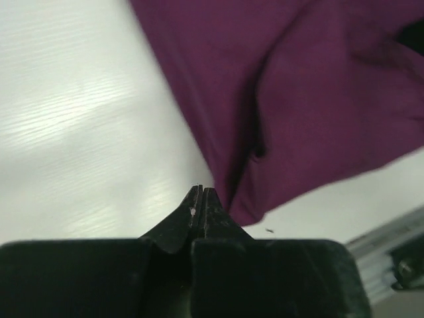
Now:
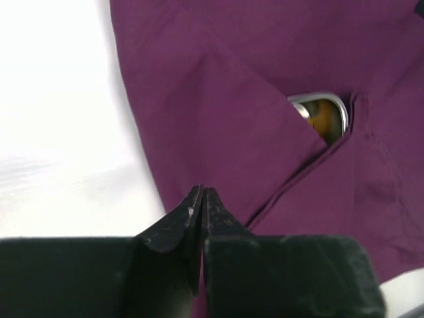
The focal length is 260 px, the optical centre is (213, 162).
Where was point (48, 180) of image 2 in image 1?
[58, 46]
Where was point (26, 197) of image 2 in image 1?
[41, 63]
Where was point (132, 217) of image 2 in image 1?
[137, 84]
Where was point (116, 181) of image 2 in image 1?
[119, 48]
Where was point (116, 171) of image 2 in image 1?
[117, 38]
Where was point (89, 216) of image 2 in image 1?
[98, 83]
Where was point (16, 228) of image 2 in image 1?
[38, 94]
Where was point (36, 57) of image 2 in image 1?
out of view
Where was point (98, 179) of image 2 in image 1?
[101, 45]
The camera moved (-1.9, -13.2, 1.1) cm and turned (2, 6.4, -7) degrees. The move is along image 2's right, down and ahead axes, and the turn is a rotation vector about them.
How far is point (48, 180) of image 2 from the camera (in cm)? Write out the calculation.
In image 1: (58, 46)
Lens distortion: small
Corrected for the turn = (58, 46) rotated by (-2, -6.4, 7) degrees = (35, 28)
Parallax in y = 28 − 180 = -152 px
Pixels from centre = 28 − 162 = -134 px
Depth = (focal length × move down − pixels from centre × move ahead) ÷ parallax = (260 × (-13.2) − (-134) × 1.1) ÷ (-152) = (-3432 − (-147.4)) ÷ (-152) = -3284.6 ÷ (-152) = 21.6 cm
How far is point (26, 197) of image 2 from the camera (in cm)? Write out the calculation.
In image 1: (41, 63)
Lens distortion: small
Corrected for the turn = (41, 63) rotated by (-2, -6.4, 7) degrees = (13, 42)
Parallax in y = 42 − 197 = -155 px
Pixels from centre = 42 − 162 = -120 px
Depth = (focal length × move down − pixels from centre × move ahead) ÷ parallax = (260 × (-13.2) − (-120) × 1.1) ÷ (-155) = (-3432 − (-132)) ÷ (-155) = -3300 ÷ (-155) = 21.3 cm
